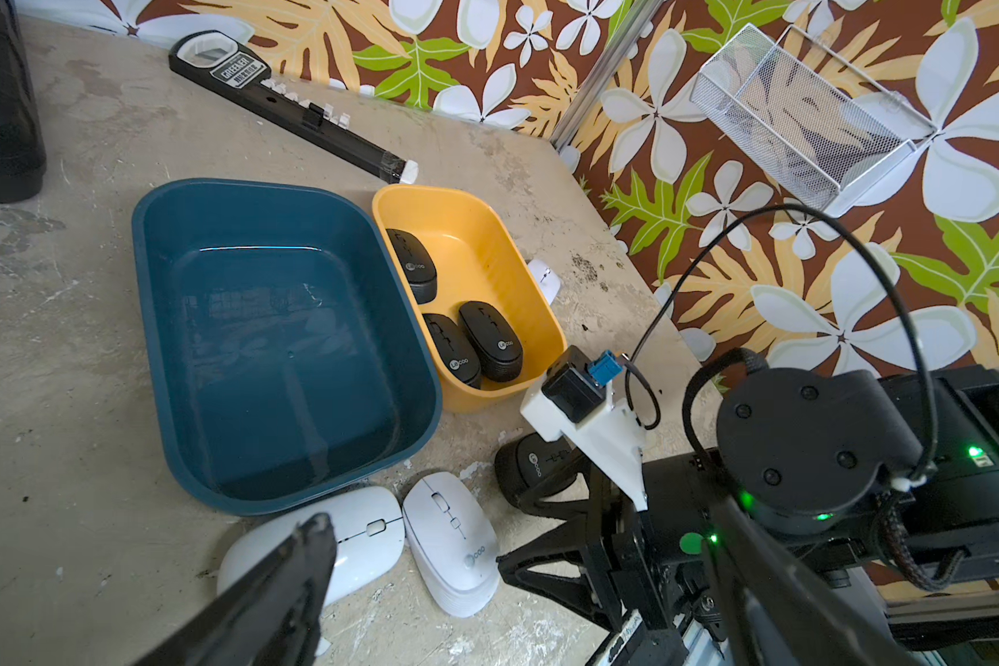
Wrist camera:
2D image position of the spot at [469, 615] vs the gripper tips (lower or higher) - lower
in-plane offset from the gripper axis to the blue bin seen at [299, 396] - left: 186 mm; down: 106 mm
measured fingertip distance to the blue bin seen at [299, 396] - 283 mm
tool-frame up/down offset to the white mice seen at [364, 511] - down: 151 mm
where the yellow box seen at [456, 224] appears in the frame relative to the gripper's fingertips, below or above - above
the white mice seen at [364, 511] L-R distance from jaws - left: 117 mm
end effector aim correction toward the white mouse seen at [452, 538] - left: 59 mm; down: 182 mm
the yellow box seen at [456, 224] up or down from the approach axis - down
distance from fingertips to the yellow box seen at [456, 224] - 445 mm
